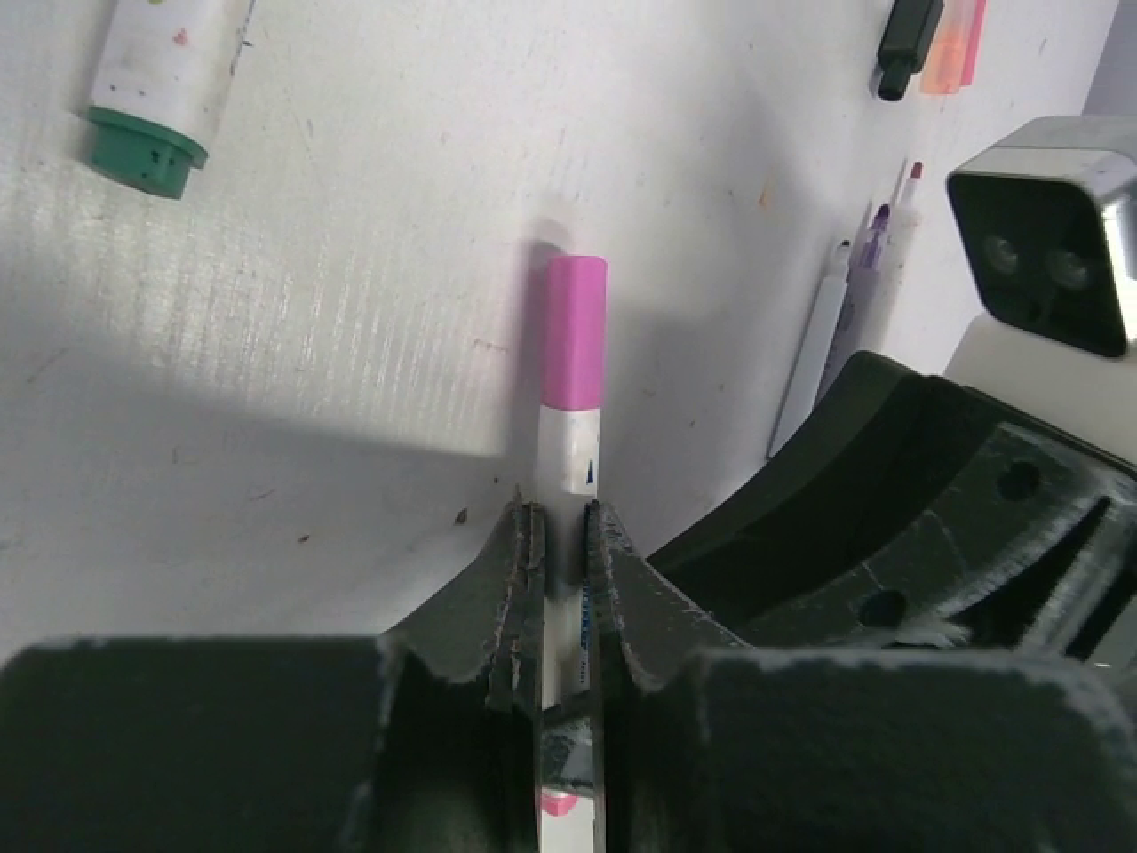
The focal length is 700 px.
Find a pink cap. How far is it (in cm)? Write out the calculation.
Position in the image: (574, 301)
Endpoints: (572, 410), (578, 257)
Span in the image = √((578 − 572)² + (410 − 257)²) = 153 px
True span ≈ 3.0 cm
Distance = focal length × true span ÷ span in the image = 700 × 3.0 ÷ 153 = 13.7 cm
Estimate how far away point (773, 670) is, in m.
0.03
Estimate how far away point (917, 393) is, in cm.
15.9
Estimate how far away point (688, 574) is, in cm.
16.3
